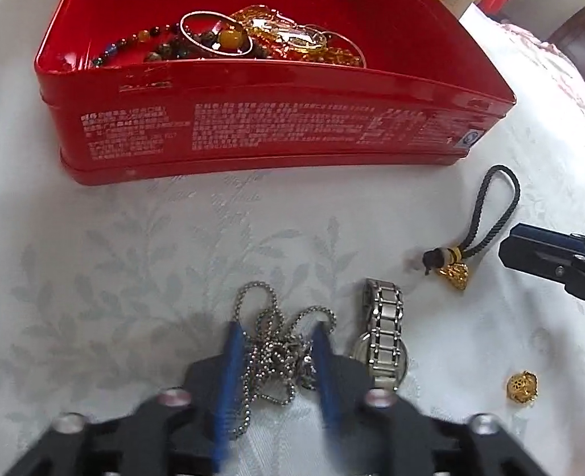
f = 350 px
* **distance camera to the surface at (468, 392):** 15.7 cm.
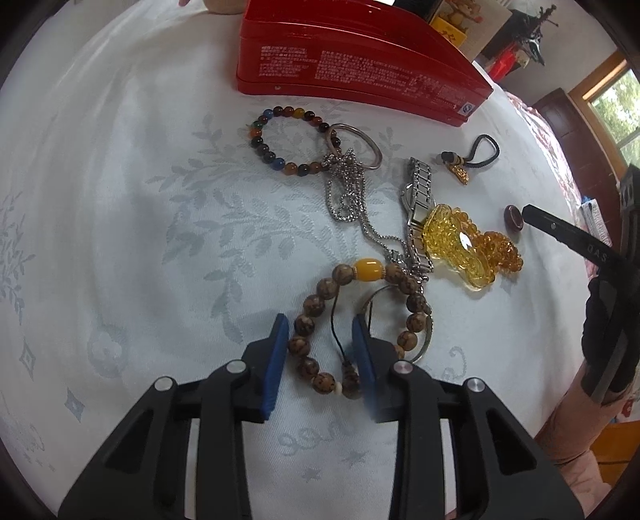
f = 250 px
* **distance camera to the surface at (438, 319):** 14.5 cm.
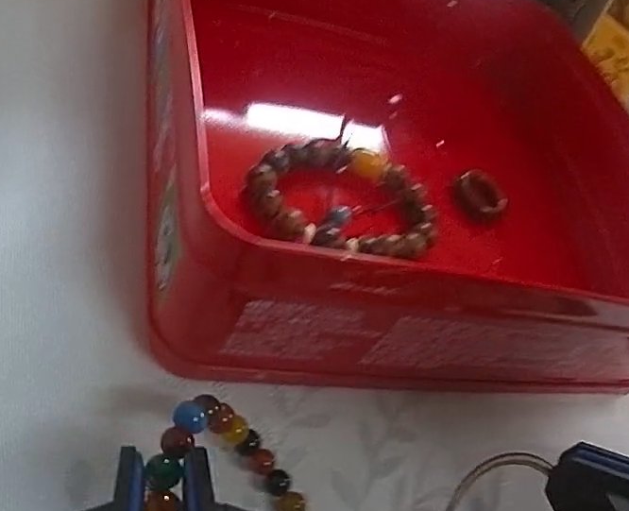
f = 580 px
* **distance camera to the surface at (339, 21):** 33.1 cm.
